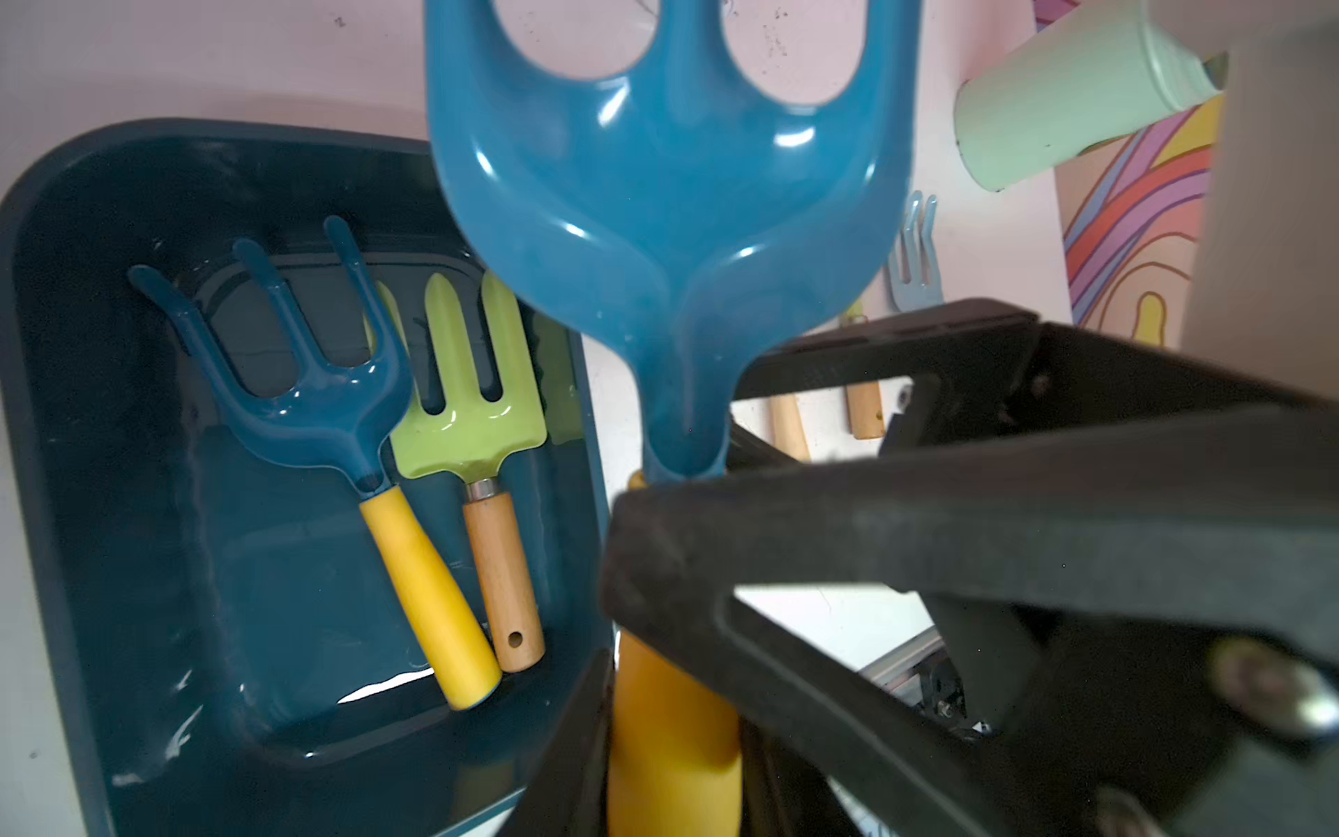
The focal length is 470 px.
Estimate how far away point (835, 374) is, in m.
0.098
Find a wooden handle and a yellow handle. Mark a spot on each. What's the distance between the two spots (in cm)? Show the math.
Wooden handle: pixel (490, 515), depth ≈ 22.2 cm
Yellow handle: pixel (448, 632), depth ≈ 21.2 cm
Difference across the image ≈ 5.0 cm
Depth difference = 22.2 - 21.2 = 1.0 cm
Total distance = sqrt(difference across the image^2 + depth difference^2) = sqrt(5.0^2 + 1.0^2) = 5.1 cm
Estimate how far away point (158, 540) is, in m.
0.172
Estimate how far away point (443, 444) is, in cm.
22.6
